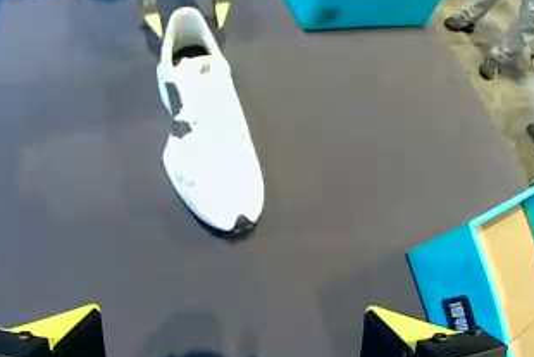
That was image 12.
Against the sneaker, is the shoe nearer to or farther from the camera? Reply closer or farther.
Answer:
closer
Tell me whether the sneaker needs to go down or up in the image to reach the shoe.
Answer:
down
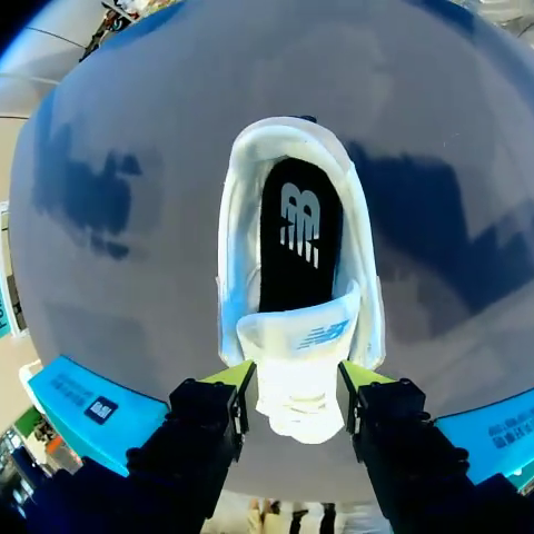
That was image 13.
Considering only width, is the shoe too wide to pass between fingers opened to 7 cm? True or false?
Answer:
true
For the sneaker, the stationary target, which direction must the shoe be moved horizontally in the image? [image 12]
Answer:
right
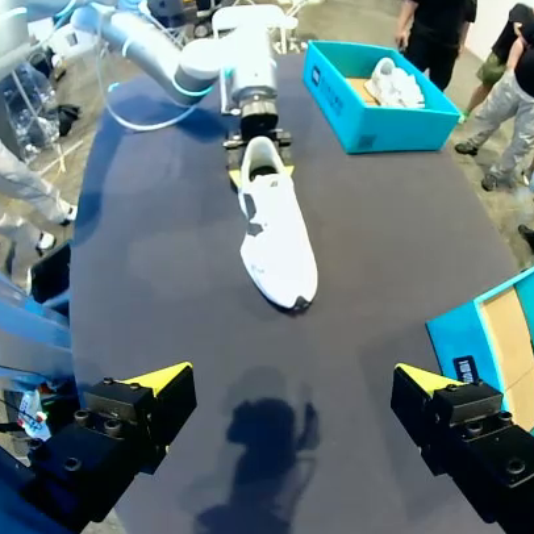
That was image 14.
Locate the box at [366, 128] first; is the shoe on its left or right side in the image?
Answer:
left
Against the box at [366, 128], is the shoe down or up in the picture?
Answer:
down
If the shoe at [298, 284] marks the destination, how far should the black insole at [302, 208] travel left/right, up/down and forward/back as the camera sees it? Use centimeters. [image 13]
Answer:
0.2 cm to the left, then 5.3 cm down, then 1.6 cm forward
